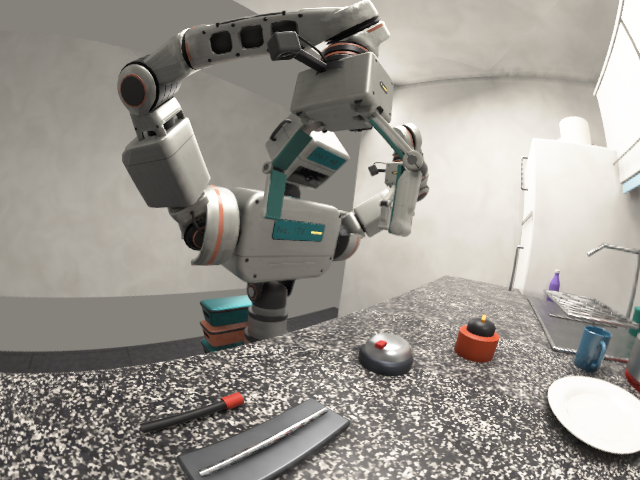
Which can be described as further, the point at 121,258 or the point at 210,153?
the point at 210,153

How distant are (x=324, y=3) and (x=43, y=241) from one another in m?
3.800

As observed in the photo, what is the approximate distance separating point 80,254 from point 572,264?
4478 mm

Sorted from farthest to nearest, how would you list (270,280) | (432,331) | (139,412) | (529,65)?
1. (529,65)
2. (270,280)
3. (432,331)
4. (139,412)

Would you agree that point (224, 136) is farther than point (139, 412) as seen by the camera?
Yes

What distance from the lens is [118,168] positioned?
223.3cm

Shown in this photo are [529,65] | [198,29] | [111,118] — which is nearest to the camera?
[198,29]

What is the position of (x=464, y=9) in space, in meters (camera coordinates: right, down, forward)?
(1.179, -1.881, 1.162)

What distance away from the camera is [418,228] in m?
2.559

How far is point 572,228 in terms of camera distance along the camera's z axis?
0.962 metres

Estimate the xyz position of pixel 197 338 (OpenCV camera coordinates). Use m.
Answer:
(-1.147, 0.922, 2.022)

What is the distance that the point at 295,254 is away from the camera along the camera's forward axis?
0.755m

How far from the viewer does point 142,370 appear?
27.7cm

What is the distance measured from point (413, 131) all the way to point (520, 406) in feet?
2.182

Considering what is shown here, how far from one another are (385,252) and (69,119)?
13.598 feet

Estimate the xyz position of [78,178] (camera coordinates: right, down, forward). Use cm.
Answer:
(-278.1, -70.8, 185.3)

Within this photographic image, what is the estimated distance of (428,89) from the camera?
243.4 centimetres

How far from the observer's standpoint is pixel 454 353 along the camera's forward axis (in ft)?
1.560

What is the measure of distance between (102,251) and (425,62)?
4313 mm

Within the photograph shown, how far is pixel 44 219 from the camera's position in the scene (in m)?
1.568

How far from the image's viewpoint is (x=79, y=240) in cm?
196.1

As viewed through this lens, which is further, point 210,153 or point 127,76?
point 210,153

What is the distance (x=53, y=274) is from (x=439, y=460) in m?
3.592
